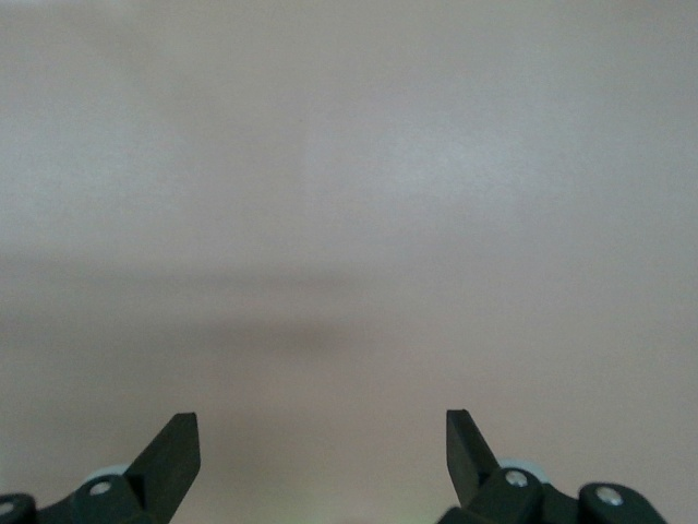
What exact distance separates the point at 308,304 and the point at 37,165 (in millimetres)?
475

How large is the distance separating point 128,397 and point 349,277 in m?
0.418

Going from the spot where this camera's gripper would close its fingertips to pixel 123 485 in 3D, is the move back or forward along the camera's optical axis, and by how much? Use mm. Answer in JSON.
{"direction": "back", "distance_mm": 57}

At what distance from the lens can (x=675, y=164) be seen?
0.586 meters

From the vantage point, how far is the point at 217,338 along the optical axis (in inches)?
26.15

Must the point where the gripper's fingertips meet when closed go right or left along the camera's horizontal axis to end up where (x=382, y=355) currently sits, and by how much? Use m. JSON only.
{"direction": "right", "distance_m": 0.058}

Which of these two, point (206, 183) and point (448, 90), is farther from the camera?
point (206, 183)

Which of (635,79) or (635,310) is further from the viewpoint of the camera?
(635,310)

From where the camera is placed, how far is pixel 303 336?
2.146 feet

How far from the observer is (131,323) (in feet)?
2.202

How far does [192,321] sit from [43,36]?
482 mm

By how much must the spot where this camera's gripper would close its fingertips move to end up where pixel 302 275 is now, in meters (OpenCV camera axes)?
(-0.064, -0.042, 0.479)

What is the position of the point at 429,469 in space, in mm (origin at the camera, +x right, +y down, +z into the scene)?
(123, 328, 667)

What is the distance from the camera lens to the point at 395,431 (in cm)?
66.3

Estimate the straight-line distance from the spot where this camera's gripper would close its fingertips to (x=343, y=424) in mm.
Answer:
539

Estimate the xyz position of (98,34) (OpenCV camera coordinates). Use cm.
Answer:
(-37.6, -34.1, 62.2)

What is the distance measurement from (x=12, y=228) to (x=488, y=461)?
0.808m

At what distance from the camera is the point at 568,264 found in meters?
0.613

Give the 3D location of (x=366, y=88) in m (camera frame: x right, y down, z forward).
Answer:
(0.022, -0.250, 0.603)

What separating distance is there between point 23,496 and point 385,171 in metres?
0.563

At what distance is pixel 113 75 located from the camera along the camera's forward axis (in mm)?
627

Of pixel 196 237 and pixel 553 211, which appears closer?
pixel 553 211

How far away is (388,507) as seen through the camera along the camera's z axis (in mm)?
680

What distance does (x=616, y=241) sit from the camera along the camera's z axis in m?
0.605

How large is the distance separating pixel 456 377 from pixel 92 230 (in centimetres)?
61.2
